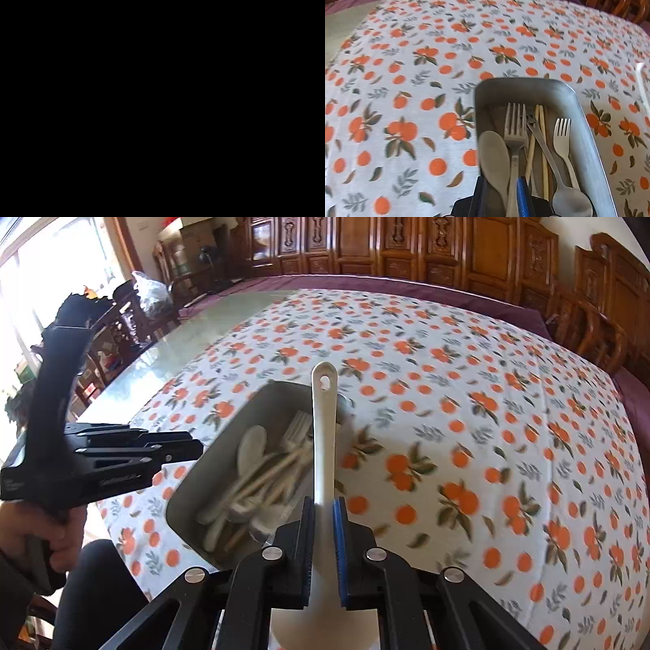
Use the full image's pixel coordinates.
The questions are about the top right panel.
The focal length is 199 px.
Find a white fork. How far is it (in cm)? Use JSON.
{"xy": [562, 136], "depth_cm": 24.4}
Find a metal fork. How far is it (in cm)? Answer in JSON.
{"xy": [514, 136], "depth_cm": 24.4}
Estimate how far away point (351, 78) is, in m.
0.271
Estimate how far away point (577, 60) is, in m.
0.361
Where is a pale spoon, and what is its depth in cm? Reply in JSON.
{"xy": [493, 153], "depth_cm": 21.2}
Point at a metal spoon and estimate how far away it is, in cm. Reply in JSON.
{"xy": [570, 201], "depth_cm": 18.8}
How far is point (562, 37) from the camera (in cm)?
40.1
